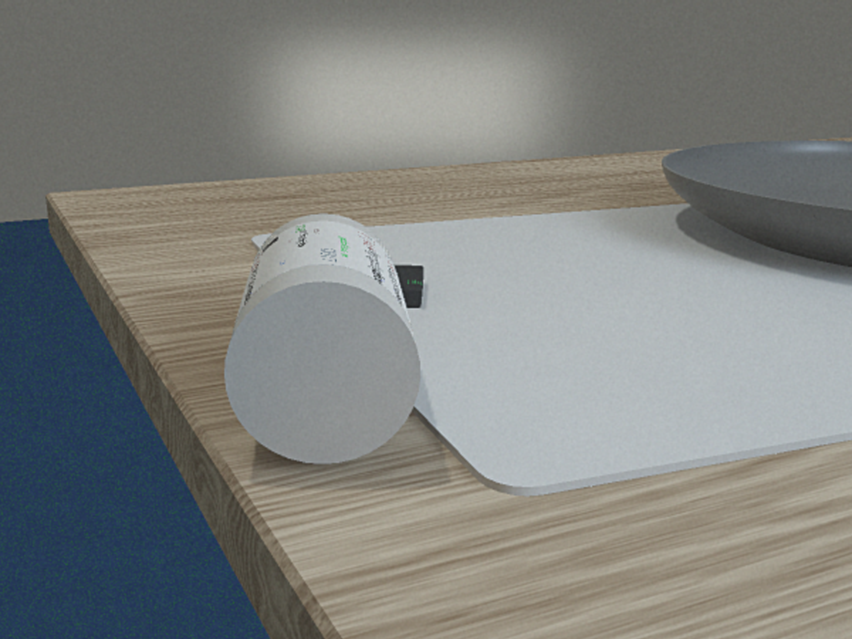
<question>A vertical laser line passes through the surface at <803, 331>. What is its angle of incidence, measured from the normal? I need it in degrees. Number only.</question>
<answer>0</answer>
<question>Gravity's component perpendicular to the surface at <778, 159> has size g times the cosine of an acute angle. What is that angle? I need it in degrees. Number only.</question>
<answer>49</answer>
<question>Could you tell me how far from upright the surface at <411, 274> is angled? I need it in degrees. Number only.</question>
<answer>90</answer>
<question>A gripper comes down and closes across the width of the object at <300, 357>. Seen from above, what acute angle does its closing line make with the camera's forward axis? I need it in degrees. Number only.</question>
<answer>84</answer>
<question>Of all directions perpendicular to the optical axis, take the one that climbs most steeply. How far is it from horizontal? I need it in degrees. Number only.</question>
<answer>72</answer>
